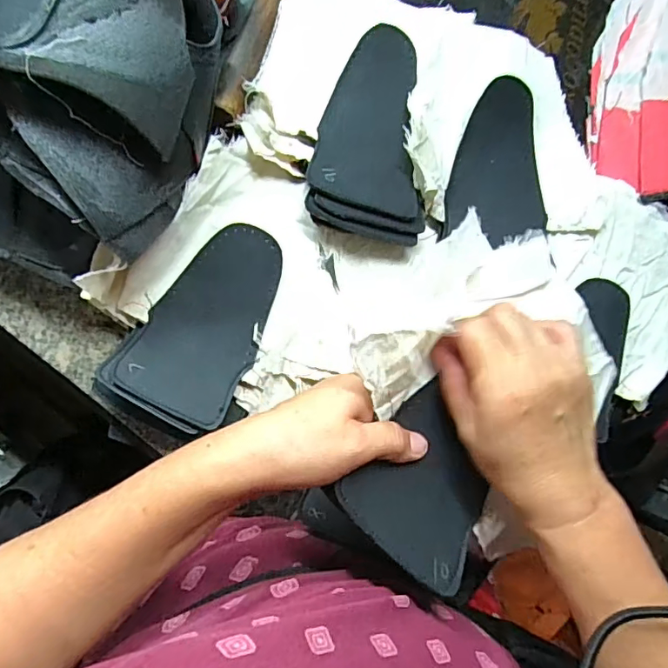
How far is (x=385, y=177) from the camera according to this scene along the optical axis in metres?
0.41

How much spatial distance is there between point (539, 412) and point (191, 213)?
275 mm

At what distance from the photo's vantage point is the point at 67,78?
0.876ft

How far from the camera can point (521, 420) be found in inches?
10.41

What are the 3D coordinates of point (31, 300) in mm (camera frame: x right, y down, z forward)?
(-238, -26, 393)

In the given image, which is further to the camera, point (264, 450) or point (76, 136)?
point (76, 136)

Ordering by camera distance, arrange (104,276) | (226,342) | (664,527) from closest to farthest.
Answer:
(104,276) → (226,342) → (664,527)

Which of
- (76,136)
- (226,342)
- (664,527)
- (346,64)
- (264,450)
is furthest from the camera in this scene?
(664,527)

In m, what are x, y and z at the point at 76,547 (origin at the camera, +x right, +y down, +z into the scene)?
(-0.131, 0.108, 0.254)

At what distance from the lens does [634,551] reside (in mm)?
267

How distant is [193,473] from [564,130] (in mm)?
434

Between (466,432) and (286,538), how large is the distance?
16.2 cm

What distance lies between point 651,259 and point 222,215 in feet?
1.23

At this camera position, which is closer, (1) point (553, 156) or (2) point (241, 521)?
(2) point (241, 521)

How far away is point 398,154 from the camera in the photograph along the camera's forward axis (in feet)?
1.38

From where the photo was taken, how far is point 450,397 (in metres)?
0.30

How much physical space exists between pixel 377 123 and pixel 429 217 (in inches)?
3.52

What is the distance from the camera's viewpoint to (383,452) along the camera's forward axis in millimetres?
277

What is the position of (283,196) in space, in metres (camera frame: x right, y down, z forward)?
(-0.041, -0.112, 0.405)

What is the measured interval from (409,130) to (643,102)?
0.23 m

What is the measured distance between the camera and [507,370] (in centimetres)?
26.6

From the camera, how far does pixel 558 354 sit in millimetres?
287

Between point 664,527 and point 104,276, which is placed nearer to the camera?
point 104,276
